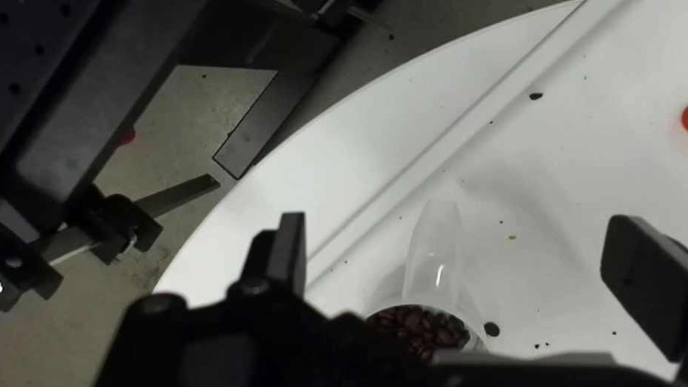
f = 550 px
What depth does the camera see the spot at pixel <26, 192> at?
About 308 mm

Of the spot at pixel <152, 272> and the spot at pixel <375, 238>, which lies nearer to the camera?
The spot at pixel <375, 238>

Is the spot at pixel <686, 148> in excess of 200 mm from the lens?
Yes

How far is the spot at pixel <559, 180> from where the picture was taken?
About 325 mm

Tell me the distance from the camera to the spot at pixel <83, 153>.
About 297 mm

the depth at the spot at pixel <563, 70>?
About 310 mm

